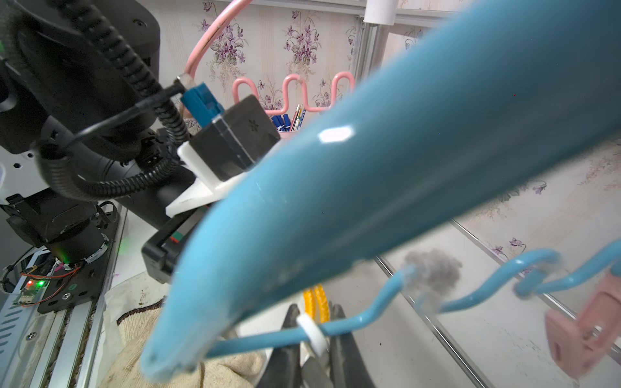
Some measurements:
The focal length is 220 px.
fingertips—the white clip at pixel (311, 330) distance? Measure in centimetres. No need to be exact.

2

